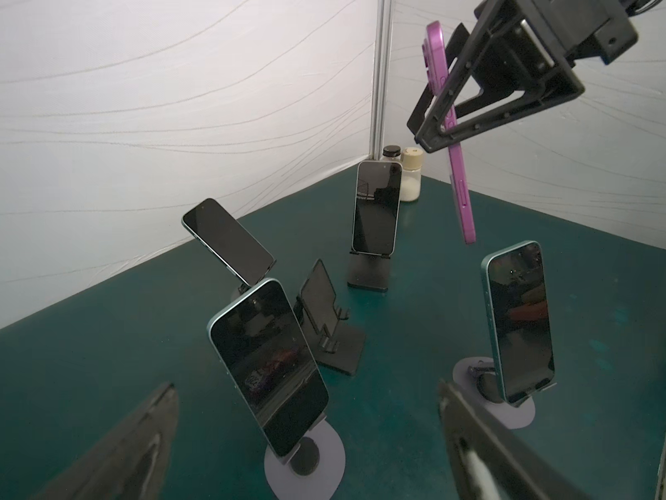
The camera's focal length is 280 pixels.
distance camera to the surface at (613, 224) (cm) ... 64
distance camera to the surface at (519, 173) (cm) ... 71
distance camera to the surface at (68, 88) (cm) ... 38
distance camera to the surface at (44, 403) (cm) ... 34
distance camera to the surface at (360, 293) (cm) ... 49
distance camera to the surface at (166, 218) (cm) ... 57
